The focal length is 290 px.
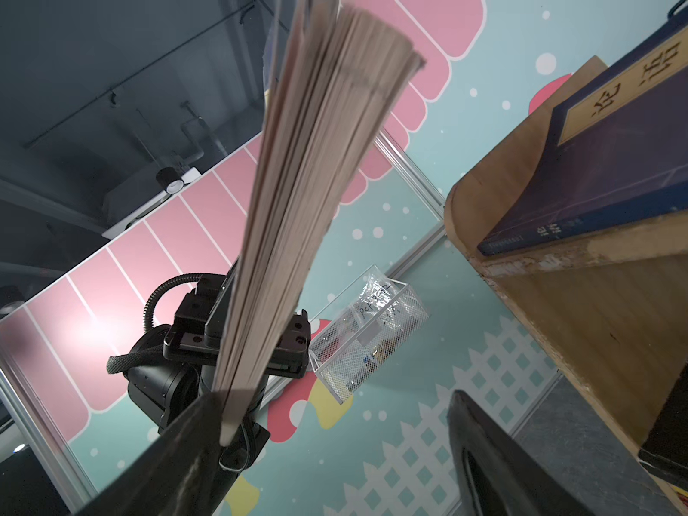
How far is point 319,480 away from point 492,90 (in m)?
0.82

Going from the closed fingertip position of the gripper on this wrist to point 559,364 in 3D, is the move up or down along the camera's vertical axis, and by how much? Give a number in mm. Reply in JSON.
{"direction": "down", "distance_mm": 25}

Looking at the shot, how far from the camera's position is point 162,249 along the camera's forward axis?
2.337ft

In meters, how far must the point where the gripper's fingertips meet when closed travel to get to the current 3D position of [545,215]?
0.15

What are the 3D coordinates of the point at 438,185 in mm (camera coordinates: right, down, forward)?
(248, -182, 766)

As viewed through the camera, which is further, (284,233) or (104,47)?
(104,47)

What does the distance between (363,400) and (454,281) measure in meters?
0.37

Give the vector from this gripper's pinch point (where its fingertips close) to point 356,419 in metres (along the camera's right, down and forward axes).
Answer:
(0.032, 0.310, 0.600)

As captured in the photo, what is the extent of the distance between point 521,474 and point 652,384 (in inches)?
9.15

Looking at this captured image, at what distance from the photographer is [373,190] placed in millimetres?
795

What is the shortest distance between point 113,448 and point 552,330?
852 millimetres

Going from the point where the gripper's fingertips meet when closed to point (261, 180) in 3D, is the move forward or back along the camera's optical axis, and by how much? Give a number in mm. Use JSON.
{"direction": "back", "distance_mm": 23}

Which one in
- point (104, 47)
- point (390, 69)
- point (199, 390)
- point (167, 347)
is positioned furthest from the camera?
point (104, 47)

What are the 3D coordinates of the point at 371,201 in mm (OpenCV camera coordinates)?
(74, -147, 789)

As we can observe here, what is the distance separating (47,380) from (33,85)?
244.2 cm

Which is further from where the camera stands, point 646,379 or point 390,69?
point 646,379

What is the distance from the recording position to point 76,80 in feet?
6.85

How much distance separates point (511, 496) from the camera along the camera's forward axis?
0.227 ft

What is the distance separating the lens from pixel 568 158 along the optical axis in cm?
18.6

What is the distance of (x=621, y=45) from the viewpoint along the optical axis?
1.119 feet

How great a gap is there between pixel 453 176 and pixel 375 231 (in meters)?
0.23

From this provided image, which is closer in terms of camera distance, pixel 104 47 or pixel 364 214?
pixel 364 214

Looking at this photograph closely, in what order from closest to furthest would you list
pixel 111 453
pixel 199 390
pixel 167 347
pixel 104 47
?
1. pixel 167 347
2. pixel 199 390
3. pixel 111 453
4. pixel 104 47

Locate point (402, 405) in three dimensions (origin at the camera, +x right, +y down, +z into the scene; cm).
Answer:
(13.9, 33.3, 71.5)

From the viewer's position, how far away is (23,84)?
1.87 meters

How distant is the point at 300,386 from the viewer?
2.273ft

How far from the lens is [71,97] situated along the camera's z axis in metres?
2.14
